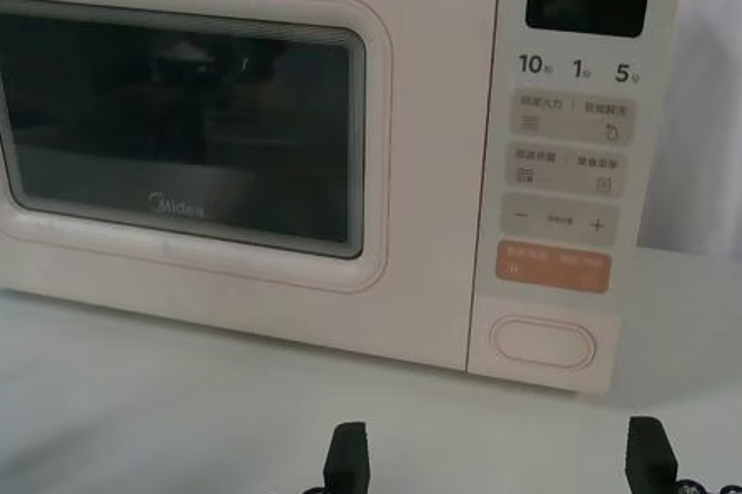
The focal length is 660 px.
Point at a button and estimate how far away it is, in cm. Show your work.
Position in the image: (543, 343)
Edges: (489, 334), (595, 350)
Size in pixels = sqrt((595 - 489)^2 + (350 - 334)^2) = 107 px
True size ≈ 5.8 cm
Distance = focal length * true size / size in pixels = 660 * 5.8 / 107 = 35.8 cm
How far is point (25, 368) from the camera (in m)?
0.368
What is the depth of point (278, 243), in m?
0.376
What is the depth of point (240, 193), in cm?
36.9
